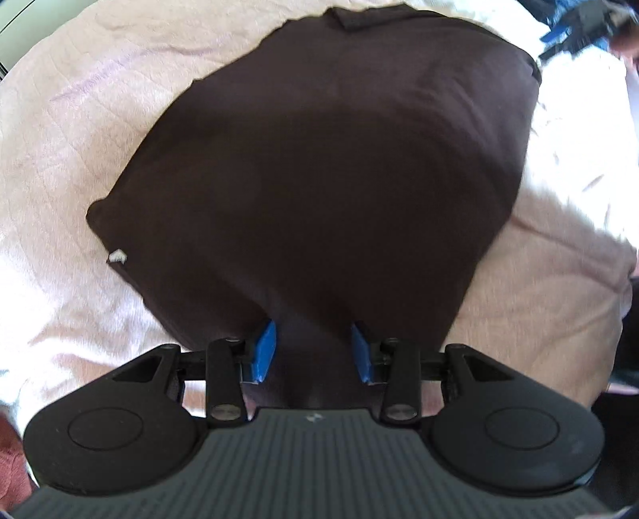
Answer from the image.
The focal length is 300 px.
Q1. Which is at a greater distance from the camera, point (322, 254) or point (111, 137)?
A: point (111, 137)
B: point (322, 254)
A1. A

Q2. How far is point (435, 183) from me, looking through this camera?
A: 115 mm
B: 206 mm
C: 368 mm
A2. B

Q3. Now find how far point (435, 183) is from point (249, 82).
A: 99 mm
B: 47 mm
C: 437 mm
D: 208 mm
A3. D

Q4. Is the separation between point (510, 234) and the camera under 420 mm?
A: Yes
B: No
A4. A

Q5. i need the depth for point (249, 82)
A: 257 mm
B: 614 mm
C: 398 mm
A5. A

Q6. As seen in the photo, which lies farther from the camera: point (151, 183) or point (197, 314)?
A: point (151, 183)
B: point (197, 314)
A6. A

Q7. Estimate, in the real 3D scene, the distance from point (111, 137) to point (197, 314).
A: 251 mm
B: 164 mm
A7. A

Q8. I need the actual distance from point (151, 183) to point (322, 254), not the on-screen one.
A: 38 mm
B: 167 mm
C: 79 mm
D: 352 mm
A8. B

